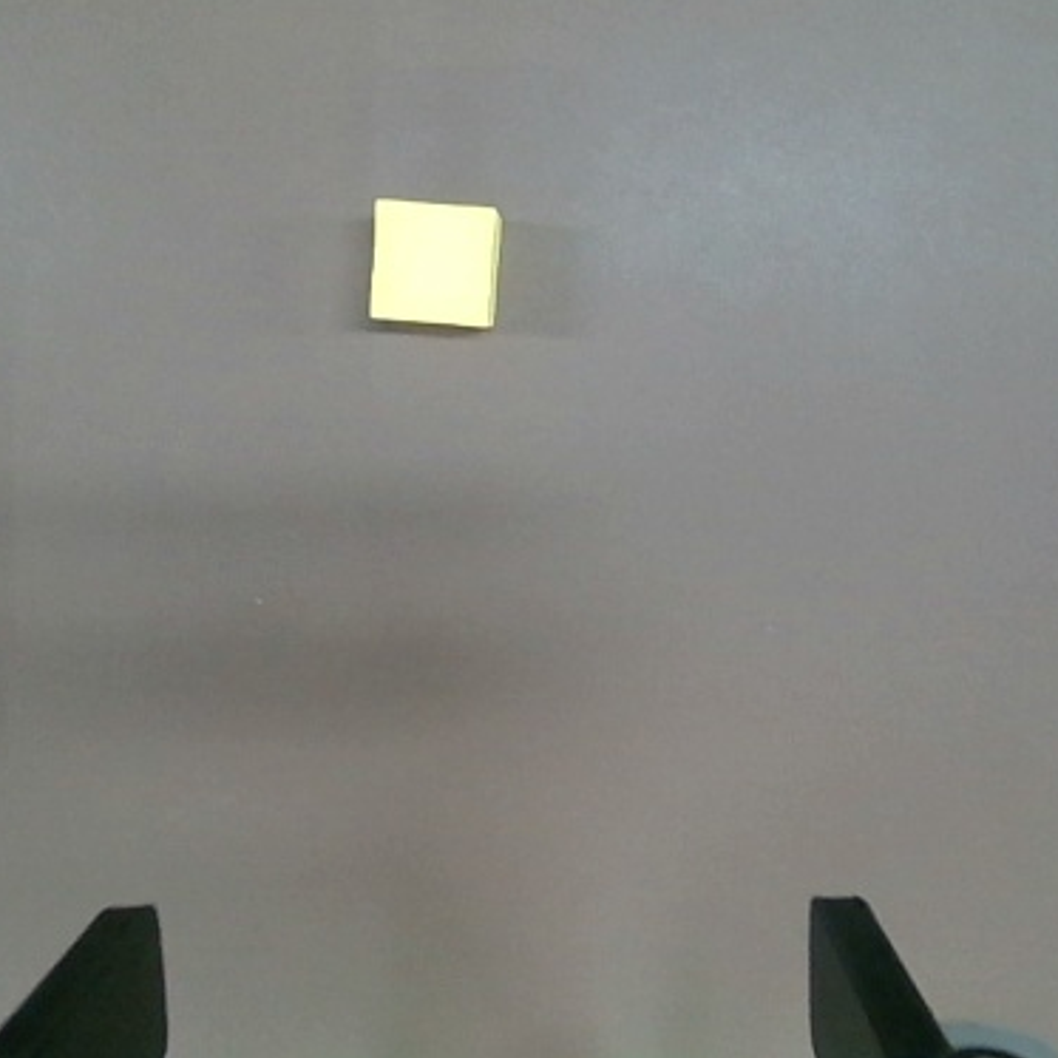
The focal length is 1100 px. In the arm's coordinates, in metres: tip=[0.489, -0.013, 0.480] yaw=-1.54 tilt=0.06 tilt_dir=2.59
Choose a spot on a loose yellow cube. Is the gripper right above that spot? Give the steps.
Loose yellow cube: pixel (438, 268)
Spot straight below the gripper: (562, 482)
Gap right in the picture ≈ -0.061 m
Gap up in the picture ≈ 0.119 m
Picture right, in the arm's axes = (cos(yaw), sin(yaw)) = (cos(-1.54), sin(-1.54)) = (0.031, -1.000)
Picture up, in the arm's axes = (-sin(yaw), cos(yaw)) = (1.000, 0.031)
Move = gap right * picture right + gap up * picture up = -0.061 * (0.031, -1.000) + 0.119 * (1.000, 0.031) = (0.117, 0.065) m
Goal = tip + move = (0.489, -0.013) + (0.117, 0.065) = (0.606, 0.052) m
Length of the move = sqrt(0.117^2 + 0.065^2) = 0.134 m
Lined up (within 0.02 m)? 0.134 >= 0.02, so no
